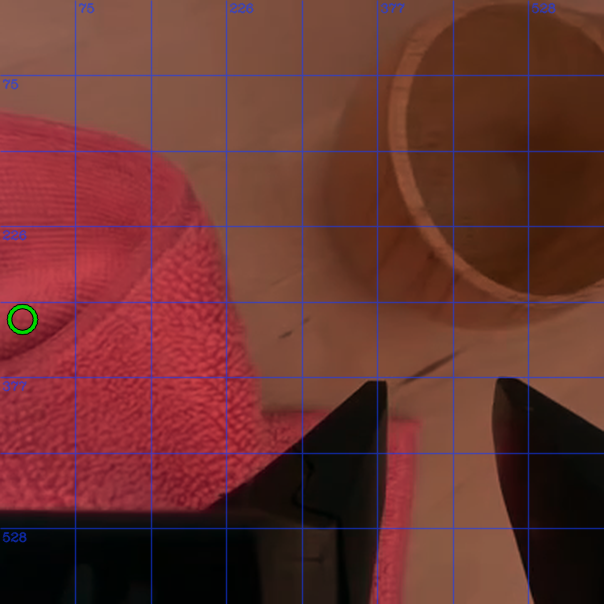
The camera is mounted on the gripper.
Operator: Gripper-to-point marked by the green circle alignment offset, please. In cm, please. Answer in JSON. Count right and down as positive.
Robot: {"right_cm": -9.6, "down_cm": -0.8}
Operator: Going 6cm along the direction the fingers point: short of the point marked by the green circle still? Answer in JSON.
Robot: {"value": false}
